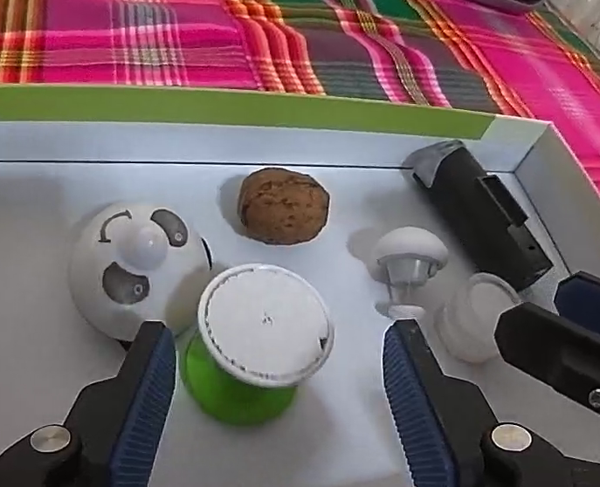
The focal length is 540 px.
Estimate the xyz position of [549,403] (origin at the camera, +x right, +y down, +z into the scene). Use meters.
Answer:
(0.091, 0.060, 0.176)

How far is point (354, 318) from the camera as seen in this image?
175 mm

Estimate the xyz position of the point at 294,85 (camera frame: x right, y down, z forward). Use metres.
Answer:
(-0.002, -0.073, 0.243)

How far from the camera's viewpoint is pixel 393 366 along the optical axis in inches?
4.45

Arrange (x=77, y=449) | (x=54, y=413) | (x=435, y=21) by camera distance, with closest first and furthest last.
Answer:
1. (x=77, y=449)
2. (x=54, y=413)
3. (x=435, y=21)

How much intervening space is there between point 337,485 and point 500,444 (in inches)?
2.98

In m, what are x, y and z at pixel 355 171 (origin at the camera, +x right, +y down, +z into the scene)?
(0.023, -0.029, 0.216)

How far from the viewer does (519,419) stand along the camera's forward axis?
169 mm

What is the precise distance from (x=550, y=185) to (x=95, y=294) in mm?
197

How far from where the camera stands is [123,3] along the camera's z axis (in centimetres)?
24.1

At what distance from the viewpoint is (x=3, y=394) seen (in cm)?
12.5

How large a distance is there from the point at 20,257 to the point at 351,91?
0.172 m

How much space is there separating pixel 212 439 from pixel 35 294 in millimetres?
66

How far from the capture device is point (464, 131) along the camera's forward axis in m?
0.215

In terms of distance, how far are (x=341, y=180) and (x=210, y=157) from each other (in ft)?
0.173

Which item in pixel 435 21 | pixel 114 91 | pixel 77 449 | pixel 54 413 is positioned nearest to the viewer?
pixel 77 449

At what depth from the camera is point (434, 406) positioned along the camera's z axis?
88 millimetres

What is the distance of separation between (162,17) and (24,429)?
202mm

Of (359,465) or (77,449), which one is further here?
(359,465)

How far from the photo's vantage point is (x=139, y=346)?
10.5 centimetres

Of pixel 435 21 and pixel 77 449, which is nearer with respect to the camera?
pixel 77 449

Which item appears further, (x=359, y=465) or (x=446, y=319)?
(x=446, y=319)

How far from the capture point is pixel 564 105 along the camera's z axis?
32.3 centimetres
